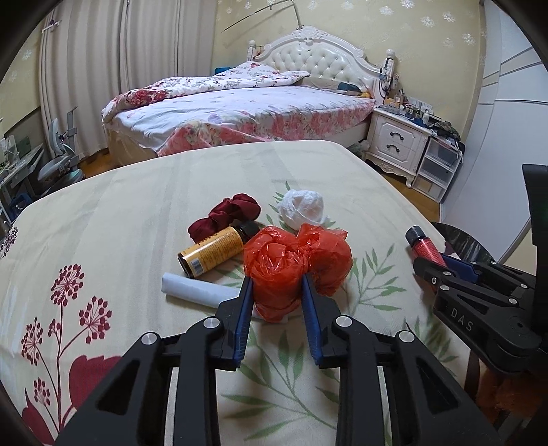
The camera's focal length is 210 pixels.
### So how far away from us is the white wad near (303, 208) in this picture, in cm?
18.0 cm.

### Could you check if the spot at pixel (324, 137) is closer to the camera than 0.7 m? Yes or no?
No.

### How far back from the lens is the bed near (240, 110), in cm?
It's roughly 61.4 cm from the lens.

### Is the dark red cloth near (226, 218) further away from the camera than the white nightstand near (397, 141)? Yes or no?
No.

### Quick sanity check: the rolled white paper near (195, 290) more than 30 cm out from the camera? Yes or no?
No.

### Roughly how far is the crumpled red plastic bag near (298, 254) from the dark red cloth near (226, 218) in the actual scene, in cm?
Straight line: 8.6 cm.

